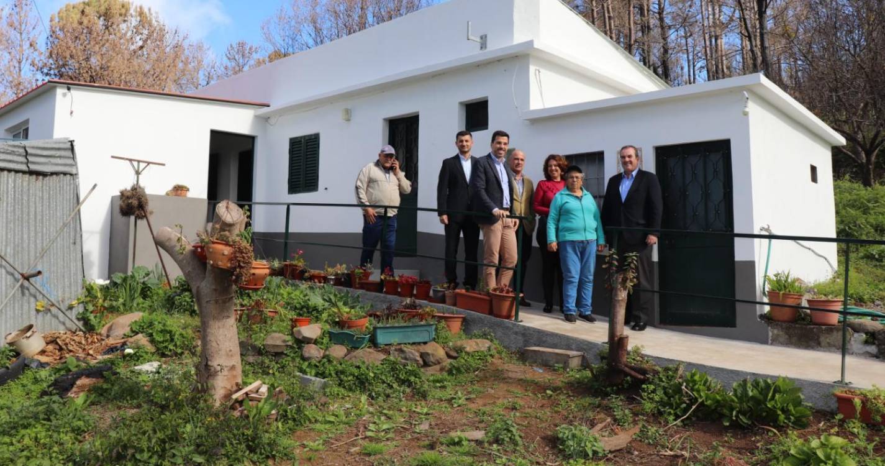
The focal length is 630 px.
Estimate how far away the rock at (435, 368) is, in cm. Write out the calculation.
Edges: (422, 369), (449, 361)
Physical span ≈ 25.1 cm
Span in the image = sqrt((449 - 422)^2 + (369 - 361)^2) = 28 px
Depth = focal length * physical span / span in the image = 630 * 25.1 / 28 = 564.8 cm
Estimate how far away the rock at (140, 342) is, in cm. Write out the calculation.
Edges: (126, 341), (153, 345)
Physical span ≈ 26.2 cm
Span in the image = sqrt((153 - 126)^2 + (345 - 341)^2) = 27 px
Depth = focal length * physical span / span in the image = 630 * 26.2 / 27 = 611.3 cm
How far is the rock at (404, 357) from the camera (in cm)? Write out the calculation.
Edges: (389, 350), (422, 360)
Physical span ≈ 30.7 cm
Span in the image = sqrt((422 - 389)^2 + (360 - 350)^2) = 34 px
Depth = focal length * physical span / span in the image = 630 * 30.7 / 34 = 568.9 cm
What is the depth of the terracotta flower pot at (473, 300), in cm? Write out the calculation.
Edges: (455, 297), (491, 305)
Physical span ≈ 39.1 cm
Span in the image = sqrt((491 - 455)^2 + (305 - 297)^2) = 37 px
Depth = focal length * physical span / span in the image = 630 * 39.1 / 37 = 665.8 cm
